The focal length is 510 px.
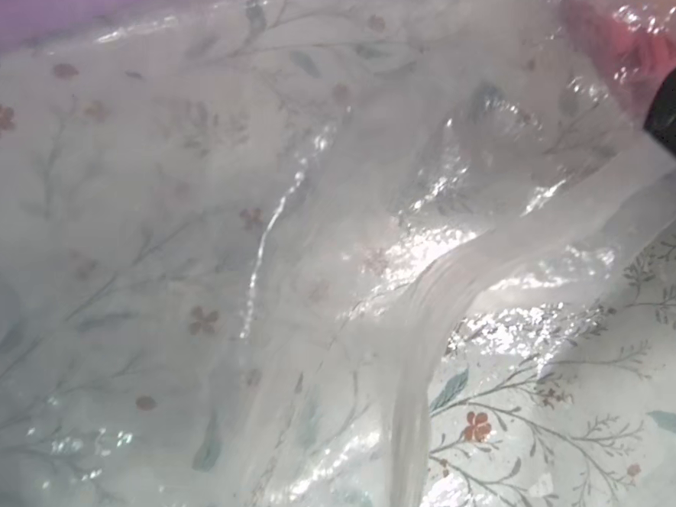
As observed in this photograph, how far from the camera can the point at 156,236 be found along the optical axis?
257 mm

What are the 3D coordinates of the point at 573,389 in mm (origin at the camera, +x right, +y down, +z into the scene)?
(129, 70, 274)

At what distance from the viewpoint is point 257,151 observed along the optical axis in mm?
278

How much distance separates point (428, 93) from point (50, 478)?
266mm

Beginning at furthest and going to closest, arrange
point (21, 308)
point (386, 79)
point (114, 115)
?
1. point (386, 79)
2. point (114, 115)
3. point (21, 308)

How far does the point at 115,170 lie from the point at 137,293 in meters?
0.060

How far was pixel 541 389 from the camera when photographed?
0.270m

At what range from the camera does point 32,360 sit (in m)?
0.234

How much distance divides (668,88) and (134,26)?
263 mm

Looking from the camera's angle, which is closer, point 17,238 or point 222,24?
point 17,238

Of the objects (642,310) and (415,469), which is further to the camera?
(642,310)

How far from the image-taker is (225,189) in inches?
10.62

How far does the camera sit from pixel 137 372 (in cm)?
24.0

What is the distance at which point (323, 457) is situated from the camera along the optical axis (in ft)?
0.799

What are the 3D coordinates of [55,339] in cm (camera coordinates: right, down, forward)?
(-12.7, 3.7, 23.7)

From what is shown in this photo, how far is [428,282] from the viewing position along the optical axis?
0.903 feet

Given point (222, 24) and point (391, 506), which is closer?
point (391, 506)

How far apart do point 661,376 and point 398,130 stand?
20.1 cm

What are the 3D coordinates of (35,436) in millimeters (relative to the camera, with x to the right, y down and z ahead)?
(-130, 74, 226)

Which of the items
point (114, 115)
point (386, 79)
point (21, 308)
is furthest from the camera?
point (386, 79)

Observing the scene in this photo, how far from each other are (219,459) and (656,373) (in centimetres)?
24.3

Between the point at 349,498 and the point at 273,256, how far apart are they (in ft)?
0.380

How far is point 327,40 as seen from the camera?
30.4 cm
